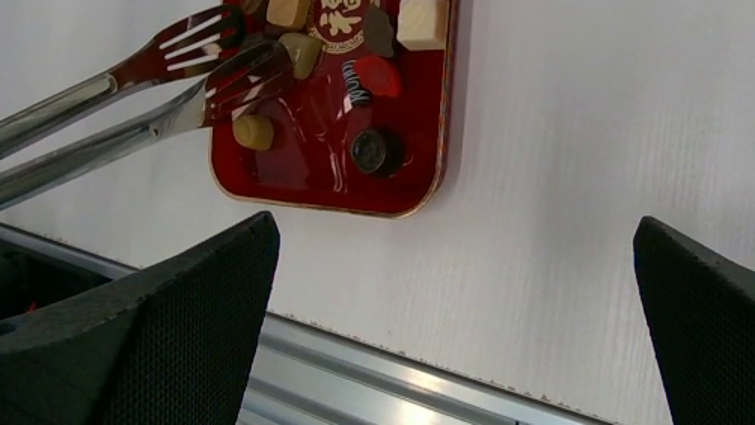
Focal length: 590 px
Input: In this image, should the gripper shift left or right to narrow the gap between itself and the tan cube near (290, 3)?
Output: left
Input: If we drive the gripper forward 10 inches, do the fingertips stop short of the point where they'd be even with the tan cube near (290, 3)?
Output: No.
